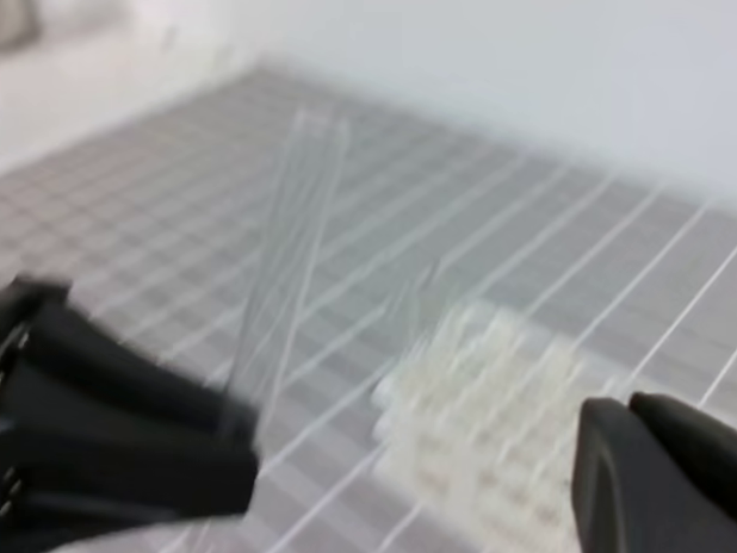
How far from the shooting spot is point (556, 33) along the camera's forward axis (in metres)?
0.75

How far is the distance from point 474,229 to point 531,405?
239 millimetres

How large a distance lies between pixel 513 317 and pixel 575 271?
8.8 centimetres

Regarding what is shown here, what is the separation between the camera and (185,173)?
31.64 inches

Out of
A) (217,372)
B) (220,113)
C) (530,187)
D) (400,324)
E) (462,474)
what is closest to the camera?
(462,474)

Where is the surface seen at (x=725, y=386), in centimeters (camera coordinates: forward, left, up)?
(50.8, -24.6, -7.6)

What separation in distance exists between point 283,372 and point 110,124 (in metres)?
0.54

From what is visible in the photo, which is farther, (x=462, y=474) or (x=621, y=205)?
(x=621, y=205)

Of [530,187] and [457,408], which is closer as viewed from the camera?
[457,408]

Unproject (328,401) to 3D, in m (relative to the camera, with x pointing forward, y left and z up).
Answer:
(0.508, 0.028, -0.088)

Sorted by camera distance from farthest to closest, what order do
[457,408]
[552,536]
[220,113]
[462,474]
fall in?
[220,113] > [457,408] > [462,474] > [552,536]

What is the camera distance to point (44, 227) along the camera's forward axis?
0.72 metres

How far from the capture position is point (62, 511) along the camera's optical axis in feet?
0.61

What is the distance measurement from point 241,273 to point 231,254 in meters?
0.03

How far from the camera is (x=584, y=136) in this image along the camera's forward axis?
77.6 centimetres

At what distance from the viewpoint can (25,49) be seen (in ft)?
4.00

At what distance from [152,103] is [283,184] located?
0.32m

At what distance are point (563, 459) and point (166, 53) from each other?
961mm

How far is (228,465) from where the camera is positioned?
20.2 centimetres

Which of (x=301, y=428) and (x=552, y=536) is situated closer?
(x=552, y=536)

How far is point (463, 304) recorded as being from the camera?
593 millimetres

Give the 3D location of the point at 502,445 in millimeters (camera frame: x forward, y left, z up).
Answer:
(455, -84, -106)

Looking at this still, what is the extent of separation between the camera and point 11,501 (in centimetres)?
18.2
